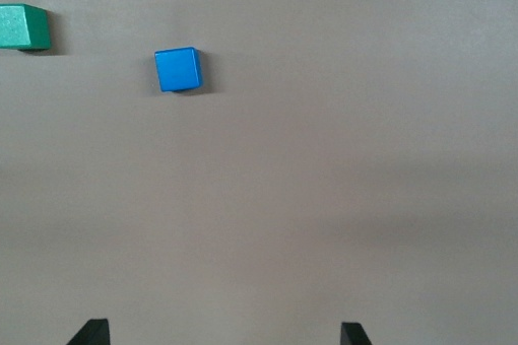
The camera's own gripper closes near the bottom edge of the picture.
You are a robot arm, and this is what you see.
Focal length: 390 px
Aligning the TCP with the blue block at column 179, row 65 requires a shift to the left.
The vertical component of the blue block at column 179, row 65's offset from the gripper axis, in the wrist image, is 174 millimeters up.
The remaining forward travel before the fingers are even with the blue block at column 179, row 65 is 350 millimeters.
